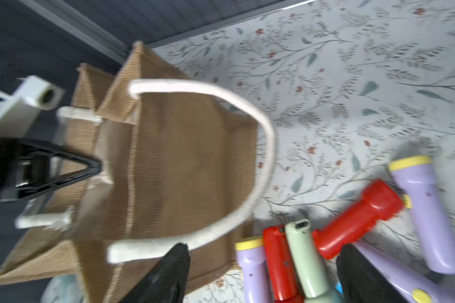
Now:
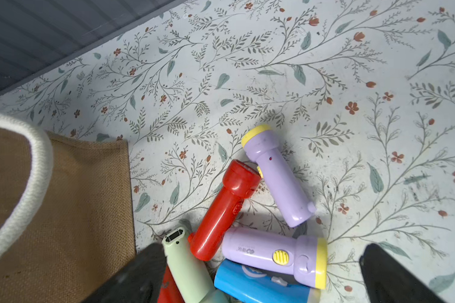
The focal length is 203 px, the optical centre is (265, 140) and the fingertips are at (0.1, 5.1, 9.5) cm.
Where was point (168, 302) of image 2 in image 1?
[285, 279]
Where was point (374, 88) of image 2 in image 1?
out of view
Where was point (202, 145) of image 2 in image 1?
[333, 147]
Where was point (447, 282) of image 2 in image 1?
out of view
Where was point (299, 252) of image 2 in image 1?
out of view
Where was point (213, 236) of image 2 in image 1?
[340, 242]
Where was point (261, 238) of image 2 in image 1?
[400, 269]
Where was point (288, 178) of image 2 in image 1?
[444, 222]
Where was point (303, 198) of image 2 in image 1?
out of view
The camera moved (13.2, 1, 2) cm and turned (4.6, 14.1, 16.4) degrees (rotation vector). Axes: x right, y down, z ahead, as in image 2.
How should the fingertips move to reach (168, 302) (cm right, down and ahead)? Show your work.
Match in image 1: (285, 279)
Lens distortion: small
Corrected for the turn = (285, 279) rotated by (-4.6, -14.1, -16.4) degrees = (278, 296)
Disparity in x = 278 - 168 = 110 px
Pixels from centre = 278 - 265 = 13 px
Depth = (focal length × move right - pixels from centre × move ahead) / disparity = (203 × 13.2 - 13 × 2) / 110 = (2679.6 - 26) / 110 = 2653.6 / 110 = 24.1 cm
Right of the camera ≈ -11.6 cm
Down from the camera ≈ 18.1 cm
Offset = (right, down, depth) - fingertips = (-11.6, 18.1, 24.1) - (0.1, 5.1, 9.5) = (-11.7, 13.0, 14.6) cm
Between the fingers? no
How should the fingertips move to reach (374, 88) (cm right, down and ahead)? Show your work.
Match in image 1: out of view, so can't triangulate
Estimated depth ≈ 27.7 cm
Right of the camera ≈ 15.0 cm
Down from the camera ≈ -6.6 cm
Offset = (right, down, depth) - fingertips = (15.0, -6.6, 27.7) - (0.1, 5.1, 9.5) = (14.9, -11.7, 18.2) cm
Between the fingers? no
